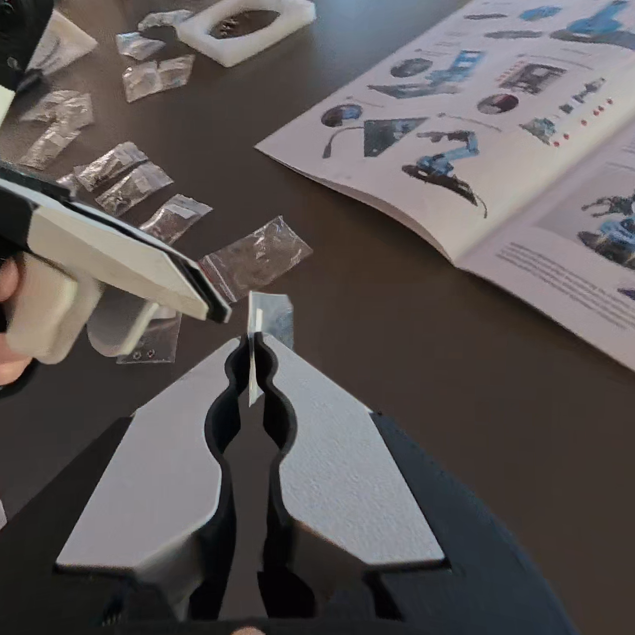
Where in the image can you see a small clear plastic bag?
(272, 315)

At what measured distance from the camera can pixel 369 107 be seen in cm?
37.7

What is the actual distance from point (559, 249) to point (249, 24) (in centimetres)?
44.1

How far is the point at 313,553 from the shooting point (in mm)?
63

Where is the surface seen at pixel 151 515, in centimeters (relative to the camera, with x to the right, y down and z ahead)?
(-3.0, 3.5, 6.4)

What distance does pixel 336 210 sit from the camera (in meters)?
0.308

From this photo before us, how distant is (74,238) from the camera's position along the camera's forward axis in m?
0.128

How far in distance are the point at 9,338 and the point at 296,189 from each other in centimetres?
23.5

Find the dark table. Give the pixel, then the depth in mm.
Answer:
(424,387), 221 mm

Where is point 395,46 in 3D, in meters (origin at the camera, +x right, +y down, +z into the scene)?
(0.063, -0.247, 0.437)

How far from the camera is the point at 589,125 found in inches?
12.67

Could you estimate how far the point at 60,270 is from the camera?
0.450ft

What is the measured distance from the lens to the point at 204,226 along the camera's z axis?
0.311 metres

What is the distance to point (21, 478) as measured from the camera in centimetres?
19.7

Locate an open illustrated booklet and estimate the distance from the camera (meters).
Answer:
[528,127], 0.315 meters

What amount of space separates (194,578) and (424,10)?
0.546 meters

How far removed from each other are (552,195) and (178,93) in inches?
14.26
